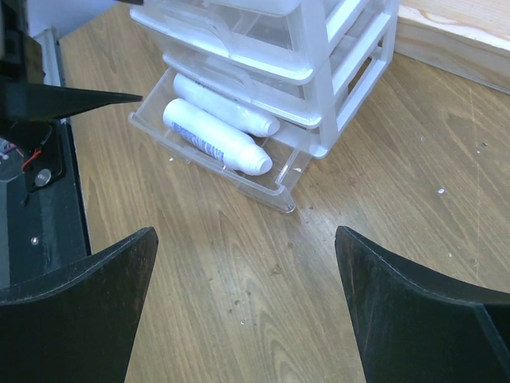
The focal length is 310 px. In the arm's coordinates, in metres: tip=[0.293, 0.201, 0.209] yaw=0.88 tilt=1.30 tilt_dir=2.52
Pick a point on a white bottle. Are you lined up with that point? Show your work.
White bottle: pixel (211, 135)
Spot straight below the gripper: (301, 286)
Error right in the image ≈ -0.085 m
Error up in the image ≈ 0.167 m
Image right, in the arm's axes = (cos(yaw), sin(yaw)) = (cos(0.88), sin(0.88)) = (0.637, 0.771)
Image up, in the arm's axes = (-sin(yaw), cos(yaw)) = (-0.771, 0.637)
Move = error right × image right + error up × image up = -0.085 × (0.637, 0.771) + 0.167 × (-0.771, 0.637) = (-0.183, 0.041) m
Goal = tip + move = (0.293, 0.201) + (-0.183, 0.041) = (0.110, 0.242) m
Distance to move = √((-0.183)² + 0.041²) = 0.188 m
Lined up (within 0.02 m)? 0.188 ≥ 0.02, so no
